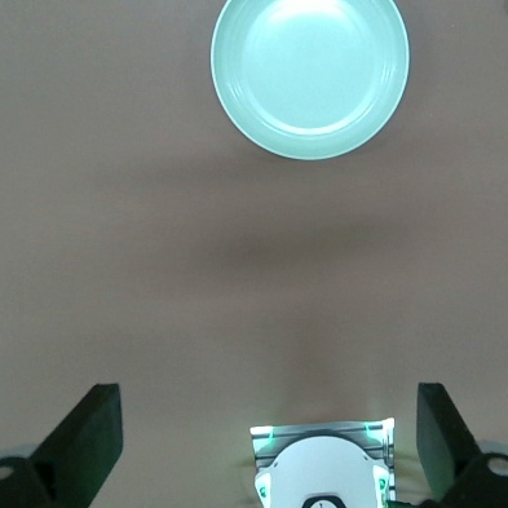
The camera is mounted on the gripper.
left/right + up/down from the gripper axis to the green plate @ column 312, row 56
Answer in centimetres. Right by 1.9cm and up by 18.3cm
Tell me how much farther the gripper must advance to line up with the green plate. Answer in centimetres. Roughly 36.8cm
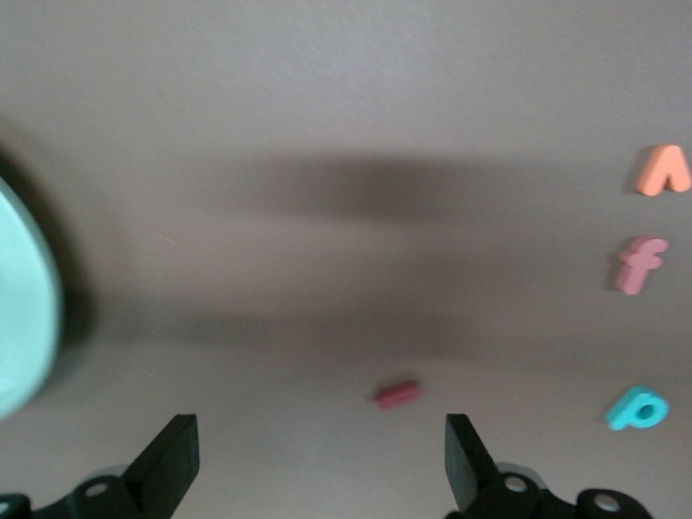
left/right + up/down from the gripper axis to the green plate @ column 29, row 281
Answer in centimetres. Left by 16.8cm and up by 4.6cm
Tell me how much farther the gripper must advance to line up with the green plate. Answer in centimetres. Roughly 7.1cm
